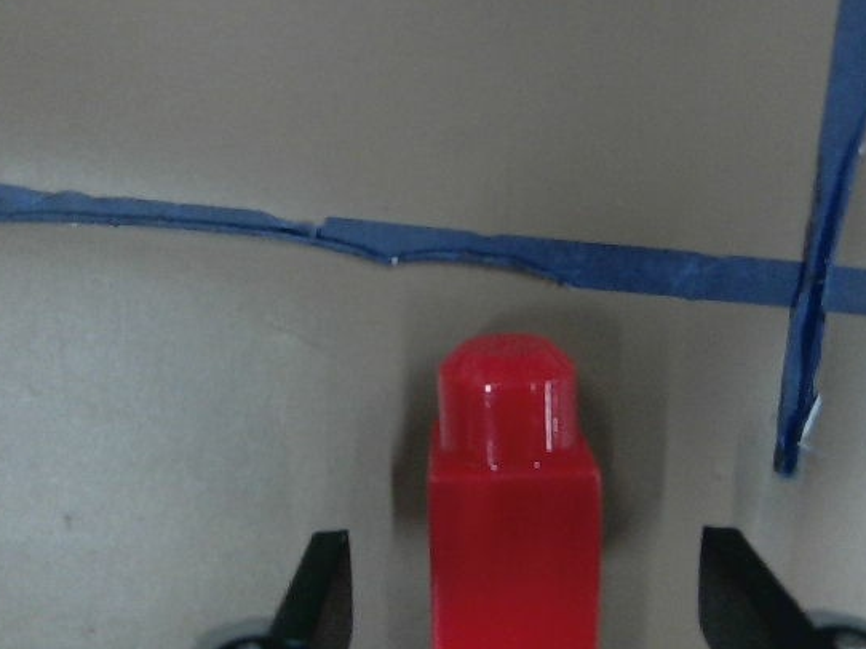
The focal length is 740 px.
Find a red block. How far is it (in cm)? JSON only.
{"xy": [516, 517], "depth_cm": 13.3}
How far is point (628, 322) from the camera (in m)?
0.160
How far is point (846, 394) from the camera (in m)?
0.163
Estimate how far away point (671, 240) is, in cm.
15.7
